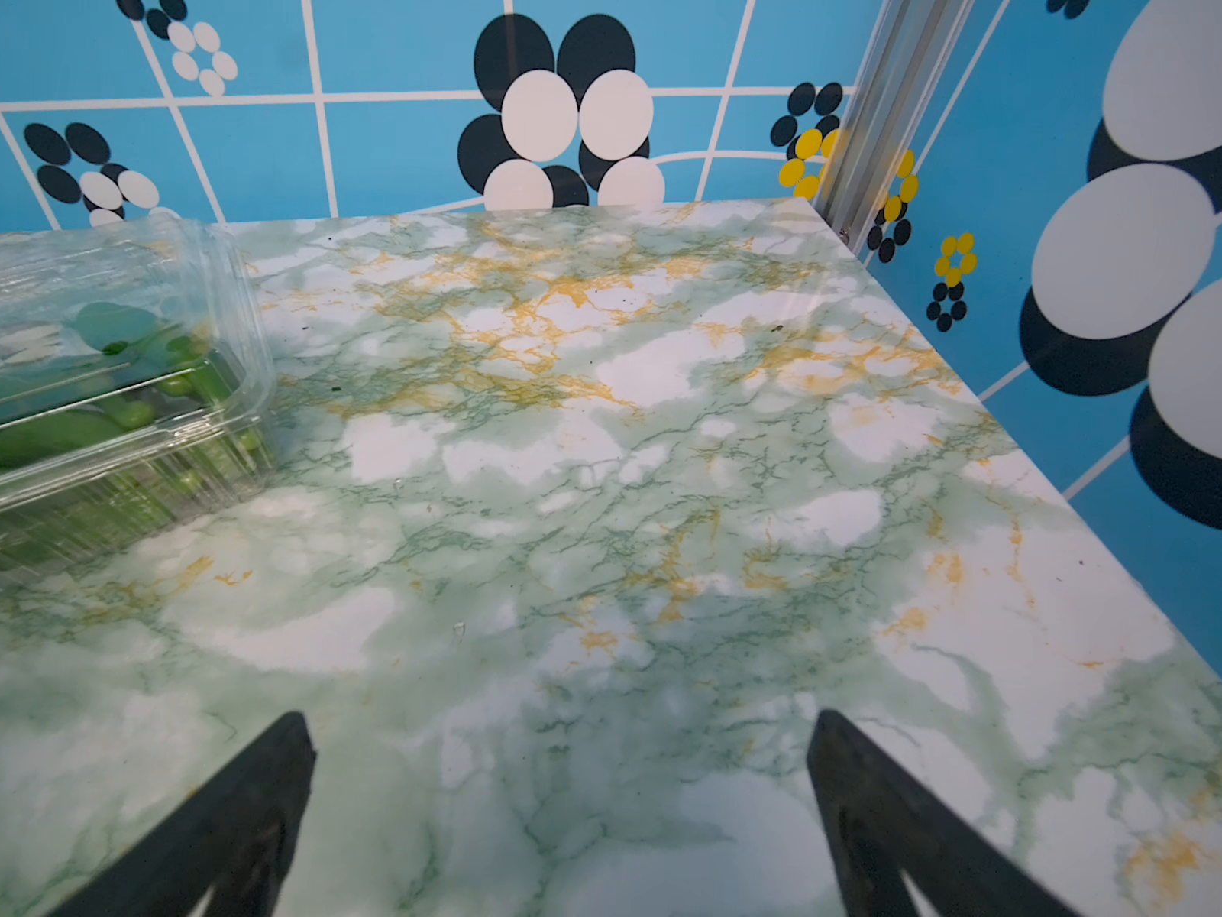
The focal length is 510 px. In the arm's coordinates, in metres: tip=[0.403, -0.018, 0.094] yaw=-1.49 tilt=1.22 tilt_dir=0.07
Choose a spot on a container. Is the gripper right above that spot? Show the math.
Container: pixel (92, 387)
Going straight down, the gripper lands at: (537, 824)
Error right in the image ≈ -0.175 m
Error up in the image ≈ 0.121 m
Image right, in the arm's axes = (cos(yaw), sin(yaw)) = (cos(-1.49), sin(-1.49)) = (0.081, -0.997)
Image up, in the arm's axes = (-sin(yaw), cos(yaw)) = (0.997, 0.081)
Move = error right × image right + error up × image up = -0.175 × (0.081, -0.997) + 0.121 × (0.997, 0.081) = (0.106, 0.184) m
Goal = tip + move = (0.403, -0.018) + (0.106, 0.184) = (0.509, 0.166) m
Length of the move = √(0.106² + 0.184²) = 0.212 m
Lined up (within 0.02 m)? 0.212 ≥ 0.02, so no
